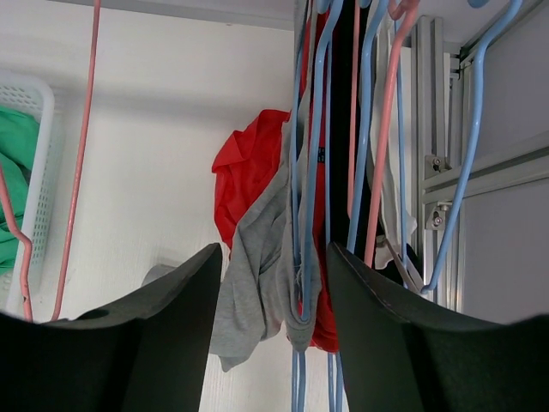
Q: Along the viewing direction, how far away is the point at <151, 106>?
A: Its depth is about 55.8 cm.
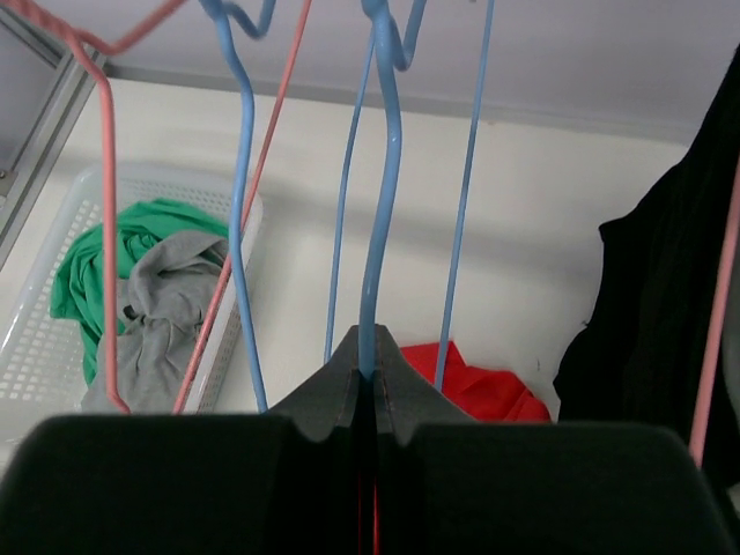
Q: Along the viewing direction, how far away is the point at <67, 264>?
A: Its depth is about 52.2 cm.
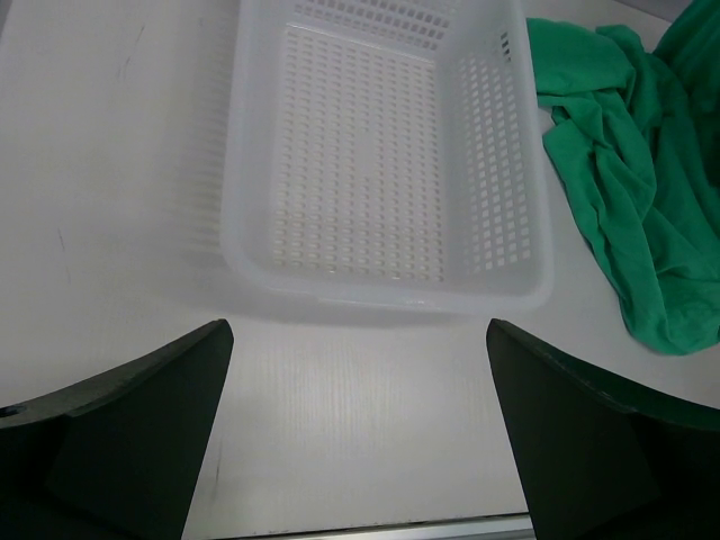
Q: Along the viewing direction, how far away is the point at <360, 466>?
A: Its depth is about 37.1 cm.
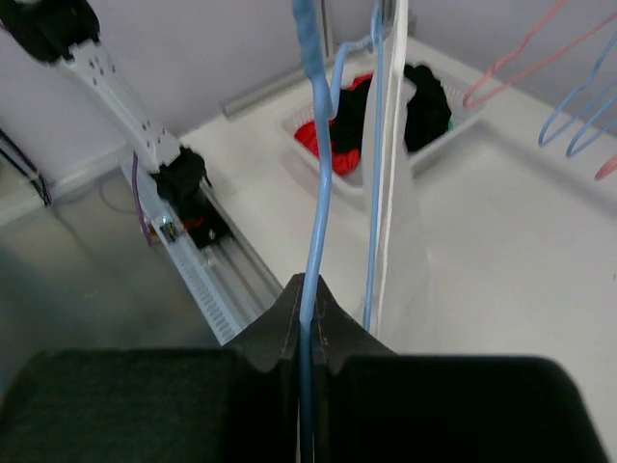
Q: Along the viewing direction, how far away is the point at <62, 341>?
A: Its depth is about 61.7 cm.
